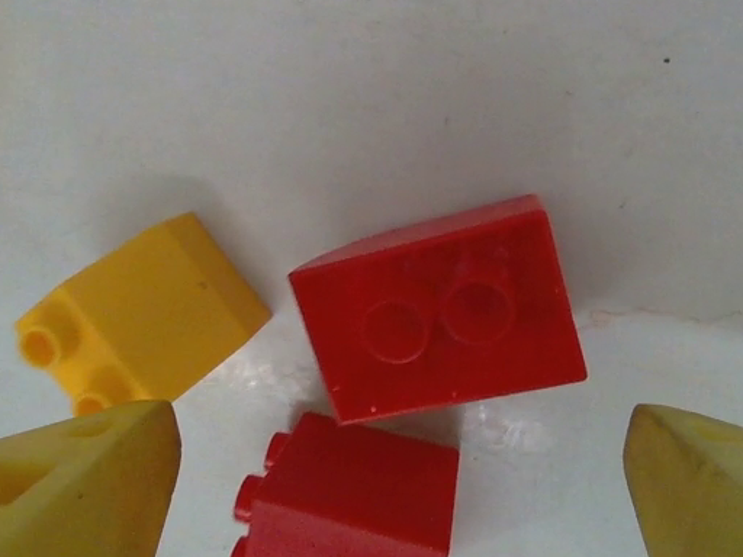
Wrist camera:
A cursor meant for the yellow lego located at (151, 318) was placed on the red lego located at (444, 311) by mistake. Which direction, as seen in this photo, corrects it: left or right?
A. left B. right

A

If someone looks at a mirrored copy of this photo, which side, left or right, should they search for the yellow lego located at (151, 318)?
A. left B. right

B

